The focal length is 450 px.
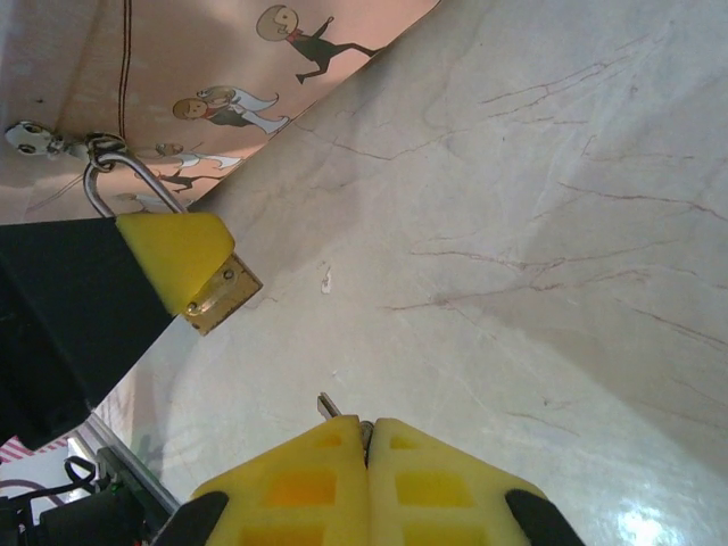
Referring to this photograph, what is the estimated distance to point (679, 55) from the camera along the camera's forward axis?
0.089 metres

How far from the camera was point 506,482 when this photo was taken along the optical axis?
0.215 ft

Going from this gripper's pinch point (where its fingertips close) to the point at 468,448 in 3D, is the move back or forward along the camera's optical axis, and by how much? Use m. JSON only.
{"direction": "forward", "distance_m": 0.039}

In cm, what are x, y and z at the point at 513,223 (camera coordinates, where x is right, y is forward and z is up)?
(4.1, 11.7, 1.3)

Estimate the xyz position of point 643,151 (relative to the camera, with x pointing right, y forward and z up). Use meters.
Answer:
(0.061, 0.094, 0.026)

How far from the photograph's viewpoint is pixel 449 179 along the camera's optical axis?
131mm

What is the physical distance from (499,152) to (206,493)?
0.103 metres

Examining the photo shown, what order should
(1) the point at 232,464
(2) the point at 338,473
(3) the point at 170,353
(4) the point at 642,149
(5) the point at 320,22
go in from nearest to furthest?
(2) the point at 338,473 < (4) the point at 642,149 < (5) the point at 320,22 < (1) the point at 232,464 < (3) the point at 170,353

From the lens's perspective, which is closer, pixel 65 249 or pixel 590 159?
pixel 590 159

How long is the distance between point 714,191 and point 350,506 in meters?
0.089

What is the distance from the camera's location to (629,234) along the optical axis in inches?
3.83

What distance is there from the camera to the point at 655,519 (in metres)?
0.097

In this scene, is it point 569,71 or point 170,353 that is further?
point 170,353

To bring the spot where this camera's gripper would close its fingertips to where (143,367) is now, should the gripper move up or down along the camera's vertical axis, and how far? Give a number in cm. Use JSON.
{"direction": "down", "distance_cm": 3.9}

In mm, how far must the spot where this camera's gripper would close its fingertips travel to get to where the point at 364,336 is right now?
71

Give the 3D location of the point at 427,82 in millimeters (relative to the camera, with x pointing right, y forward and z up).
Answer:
(21, 135, 58)

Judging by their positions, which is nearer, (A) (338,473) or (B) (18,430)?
(A) (338,473)

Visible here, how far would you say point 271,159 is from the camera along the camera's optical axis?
0.655ft

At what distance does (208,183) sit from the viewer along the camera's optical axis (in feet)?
0.711

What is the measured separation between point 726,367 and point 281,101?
0.147 m

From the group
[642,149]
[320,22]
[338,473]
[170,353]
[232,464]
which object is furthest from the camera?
[170,353]

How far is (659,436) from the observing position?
0.314 ft

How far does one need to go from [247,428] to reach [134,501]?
0.704ft

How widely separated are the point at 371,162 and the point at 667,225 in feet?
0.298

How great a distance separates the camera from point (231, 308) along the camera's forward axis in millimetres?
167

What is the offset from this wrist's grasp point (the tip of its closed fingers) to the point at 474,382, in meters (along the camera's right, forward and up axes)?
(0.032, 0.036, 0.004)

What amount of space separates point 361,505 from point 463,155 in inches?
3.86
